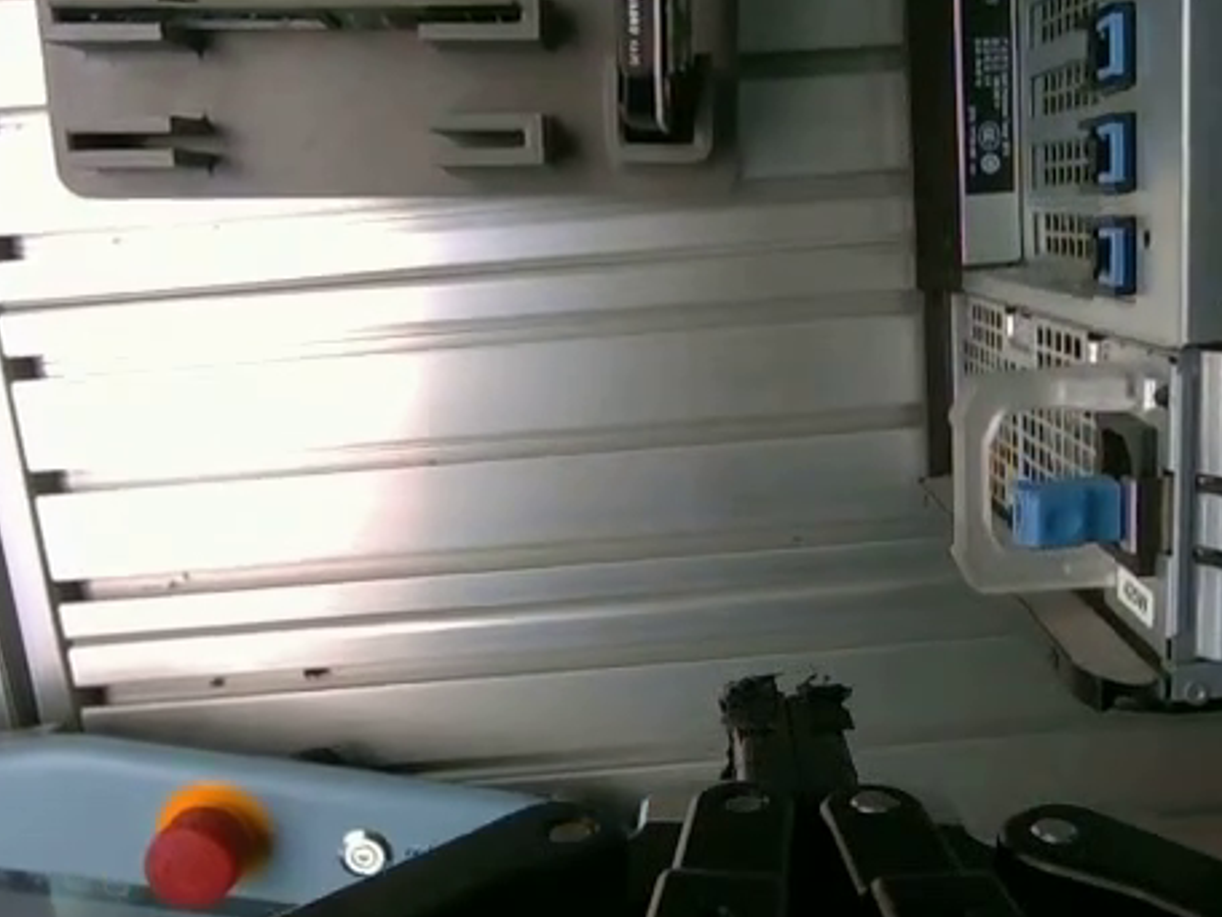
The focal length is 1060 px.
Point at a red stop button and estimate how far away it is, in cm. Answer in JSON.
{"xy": [202, 853], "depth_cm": 32.7}
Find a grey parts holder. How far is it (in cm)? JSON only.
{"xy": [416, 28], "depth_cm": 32.6}
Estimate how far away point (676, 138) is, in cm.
30.1
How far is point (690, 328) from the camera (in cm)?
35.6
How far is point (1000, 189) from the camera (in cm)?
33.2
